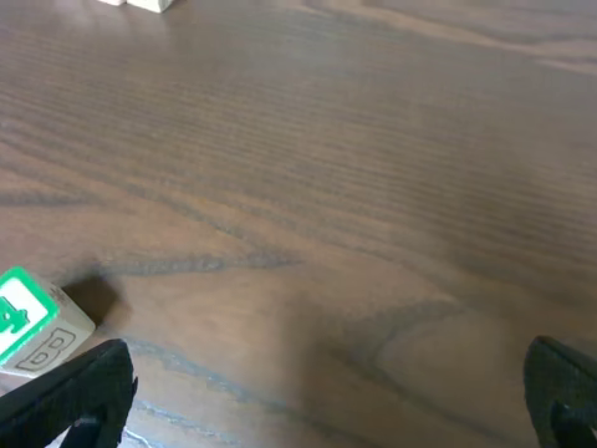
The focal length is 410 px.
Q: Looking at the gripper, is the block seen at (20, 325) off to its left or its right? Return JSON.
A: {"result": "left"}
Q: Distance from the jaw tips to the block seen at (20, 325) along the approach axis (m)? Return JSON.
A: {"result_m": 0.046}
